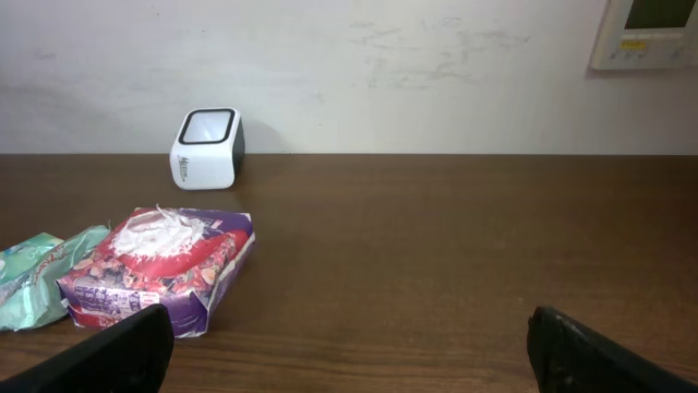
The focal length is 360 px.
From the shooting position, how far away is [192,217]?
345 mm

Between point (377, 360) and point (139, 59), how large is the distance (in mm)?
589

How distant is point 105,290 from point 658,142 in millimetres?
799

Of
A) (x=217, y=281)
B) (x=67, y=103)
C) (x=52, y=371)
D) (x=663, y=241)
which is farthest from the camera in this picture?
(x=67, y=103)

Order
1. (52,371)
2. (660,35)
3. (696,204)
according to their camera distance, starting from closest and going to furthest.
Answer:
(52,371) → (696,204) → (660,35)

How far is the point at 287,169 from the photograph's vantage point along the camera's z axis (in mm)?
580

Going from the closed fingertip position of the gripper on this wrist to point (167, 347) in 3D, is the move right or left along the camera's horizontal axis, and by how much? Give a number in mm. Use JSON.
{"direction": "left", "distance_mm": 47}

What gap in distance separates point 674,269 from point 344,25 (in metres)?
0.50

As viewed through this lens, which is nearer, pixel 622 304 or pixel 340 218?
pixel 622 304

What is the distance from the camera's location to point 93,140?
653 millimetres

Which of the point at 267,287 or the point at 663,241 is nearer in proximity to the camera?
the point at 267,287

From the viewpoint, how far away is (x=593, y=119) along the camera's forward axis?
1.900 ft

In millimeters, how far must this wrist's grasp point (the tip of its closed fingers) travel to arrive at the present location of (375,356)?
207

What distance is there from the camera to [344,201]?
49.0 centimetres

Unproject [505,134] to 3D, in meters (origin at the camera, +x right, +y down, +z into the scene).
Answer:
(0.273, -0.103, 0.602)

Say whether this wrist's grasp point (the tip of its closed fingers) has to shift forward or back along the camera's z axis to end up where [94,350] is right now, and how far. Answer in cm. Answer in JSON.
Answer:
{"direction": "back", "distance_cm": 2.6}

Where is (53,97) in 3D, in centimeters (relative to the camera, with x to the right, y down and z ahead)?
(-51.4, -17.1, 61.7)

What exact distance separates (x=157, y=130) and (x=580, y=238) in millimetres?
674

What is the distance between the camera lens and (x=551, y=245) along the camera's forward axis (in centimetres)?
39.4

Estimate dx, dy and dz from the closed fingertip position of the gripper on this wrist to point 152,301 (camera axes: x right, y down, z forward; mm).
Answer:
(-149, 47, 175)

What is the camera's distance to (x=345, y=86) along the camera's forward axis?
578mm

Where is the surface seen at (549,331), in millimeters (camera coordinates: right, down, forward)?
(49, 33, 85)

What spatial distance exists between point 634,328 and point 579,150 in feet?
1.31

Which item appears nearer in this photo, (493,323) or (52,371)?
(52,371)

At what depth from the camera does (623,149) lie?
0.60 meters

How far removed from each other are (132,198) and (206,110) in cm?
17.3

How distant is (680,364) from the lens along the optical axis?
0.27 meters
